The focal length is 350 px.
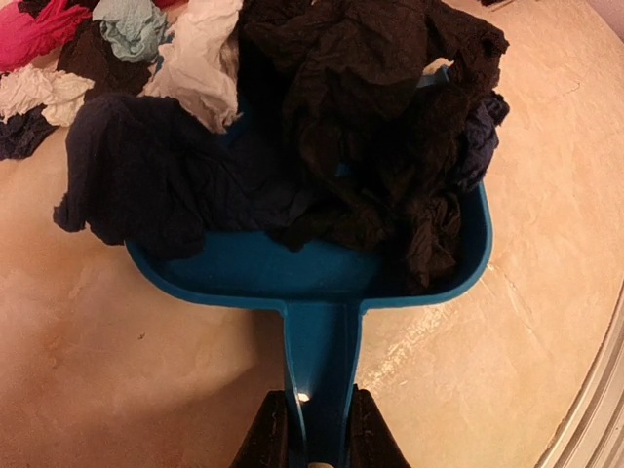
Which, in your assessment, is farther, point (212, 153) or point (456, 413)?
point (456, 413)

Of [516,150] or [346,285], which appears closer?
[346,285]

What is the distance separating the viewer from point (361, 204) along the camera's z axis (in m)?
0.10

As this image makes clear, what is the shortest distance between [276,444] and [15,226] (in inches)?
4.69

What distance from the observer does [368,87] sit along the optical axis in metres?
0.08

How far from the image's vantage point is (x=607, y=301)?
0.14 metres

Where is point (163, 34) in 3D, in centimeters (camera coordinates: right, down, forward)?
(-5.7, -7.7, 10.9)

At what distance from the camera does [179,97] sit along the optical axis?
0.08 m

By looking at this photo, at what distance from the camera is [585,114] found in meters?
0.18

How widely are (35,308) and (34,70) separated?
91 mm

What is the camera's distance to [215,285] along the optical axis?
105mm

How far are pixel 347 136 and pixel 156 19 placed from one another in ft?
0.29

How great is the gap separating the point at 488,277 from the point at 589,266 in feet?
0.25

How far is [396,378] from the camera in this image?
0.11 meters

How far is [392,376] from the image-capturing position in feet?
0.36

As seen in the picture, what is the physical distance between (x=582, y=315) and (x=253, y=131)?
174mm

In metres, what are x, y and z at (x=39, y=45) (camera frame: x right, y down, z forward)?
(-0.114, -0.079, 0.096)

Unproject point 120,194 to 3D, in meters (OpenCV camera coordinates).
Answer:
(-0.048, -0.010, 0.077)

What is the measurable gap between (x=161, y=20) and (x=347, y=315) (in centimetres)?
12.4

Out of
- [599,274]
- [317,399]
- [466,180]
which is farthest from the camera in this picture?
[599,274]

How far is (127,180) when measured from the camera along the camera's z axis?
7.7 centimetres

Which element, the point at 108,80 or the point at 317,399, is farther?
the point at 108,80

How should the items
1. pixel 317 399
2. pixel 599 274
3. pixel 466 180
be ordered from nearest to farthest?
pixel 317 399 < pixel 466 180 < pixel 599 274
